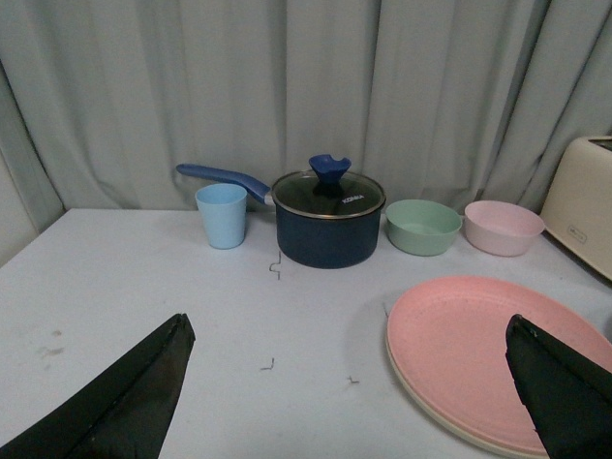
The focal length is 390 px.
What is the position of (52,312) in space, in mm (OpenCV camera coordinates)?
(-314, 103, 473)

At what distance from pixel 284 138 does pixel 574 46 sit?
42.7 cm

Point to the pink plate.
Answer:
(480, 357)

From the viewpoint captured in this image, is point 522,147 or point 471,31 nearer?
point 471,31

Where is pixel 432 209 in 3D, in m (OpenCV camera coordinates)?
(0.213, -0.033, 0.651)

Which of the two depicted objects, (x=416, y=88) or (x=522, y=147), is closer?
(x=416, y=88)

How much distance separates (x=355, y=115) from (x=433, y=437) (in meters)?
0.436

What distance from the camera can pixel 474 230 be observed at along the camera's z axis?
61.2 centimetres

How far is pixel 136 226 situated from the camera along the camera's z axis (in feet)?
2.178

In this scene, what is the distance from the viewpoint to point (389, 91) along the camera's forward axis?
55.9cm

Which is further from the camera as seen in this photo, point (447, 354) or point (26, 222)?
point (26, 222)

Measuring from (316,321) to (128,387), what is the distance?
406 millimetres

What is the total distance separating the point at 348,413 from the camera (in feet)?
1.166

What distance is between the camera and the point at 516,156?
626 millimetres

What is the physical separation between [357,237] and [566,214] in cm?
34.6

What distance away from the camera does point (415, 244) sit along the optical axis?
0.586m

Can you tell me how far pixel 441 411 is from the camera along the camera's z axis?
0.330m

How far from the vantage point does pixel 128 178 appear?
0.659m
